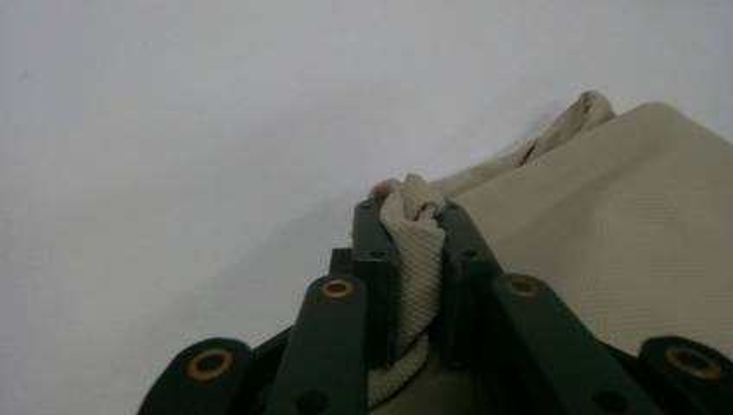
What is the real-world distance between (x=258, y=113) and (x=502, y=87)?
104 millimetres

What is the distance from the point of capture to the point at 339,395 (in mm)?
48

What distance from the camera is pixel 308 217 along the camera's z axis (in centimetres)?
12.3

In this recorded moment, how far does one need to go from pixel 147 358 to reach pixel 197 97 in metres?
0.096

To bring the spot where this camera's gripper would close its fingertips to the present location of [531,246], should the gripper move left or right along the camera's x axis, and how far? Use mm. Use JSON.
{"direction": "right", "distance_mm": 34}

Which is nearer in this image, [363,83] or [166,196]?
[166,196]

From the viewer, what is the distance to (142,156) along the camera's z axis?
130 mm

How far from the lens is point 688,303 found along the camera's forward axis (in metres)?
0.095

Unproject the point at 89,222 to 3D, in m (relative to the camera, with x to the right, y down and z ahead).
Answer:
(-0.086, 0.005, 0.116)

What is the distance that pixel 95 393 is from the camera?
0.305 feet

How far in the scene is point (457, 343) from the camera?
3.12 inches

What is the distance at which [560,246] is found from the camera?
9.9 centimetres

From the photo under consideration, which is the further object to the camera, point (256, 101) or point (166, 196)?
point (256, 101)

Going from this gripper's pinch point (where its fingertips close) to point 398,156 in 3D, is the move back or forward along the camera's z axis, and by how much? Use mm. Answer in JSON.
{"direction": "forward", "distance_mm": 26}

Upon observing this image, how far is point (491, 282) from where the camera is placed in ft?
0.243

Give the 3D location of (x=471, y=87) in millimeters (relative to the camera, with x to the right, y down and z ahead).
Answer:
(46, -52, 161)

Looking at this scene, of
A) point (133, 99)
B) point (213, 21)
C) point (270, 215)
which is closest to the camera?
point (270, 215)

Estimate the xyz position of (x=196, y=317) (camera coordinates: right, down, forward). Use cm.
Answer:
(-4.7, 3.1, 10.4)

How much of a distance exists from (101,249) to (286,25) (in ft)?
0.401

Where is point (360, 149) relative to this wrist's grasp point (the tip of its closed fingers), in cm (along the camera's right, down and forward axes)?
(-1.2, -2.8, 2.7)

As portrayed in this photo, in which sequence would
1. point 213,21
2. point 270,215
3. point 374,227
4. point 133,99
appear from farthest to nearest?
1. point 213,21
2. point 133,99
3. point 270,215
4. point 374,227

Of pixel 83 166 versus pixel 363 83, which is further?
pixel 363 83

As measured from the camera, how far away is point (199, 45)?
0.526 ft

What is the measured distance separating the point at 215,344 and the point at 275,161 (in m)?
0.083

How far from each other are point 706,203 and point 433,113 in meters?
0.094

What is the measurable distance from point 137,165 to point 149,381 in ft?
0.234

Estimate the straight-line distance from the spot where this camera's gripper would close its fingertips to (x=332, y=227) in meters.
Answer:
0.023
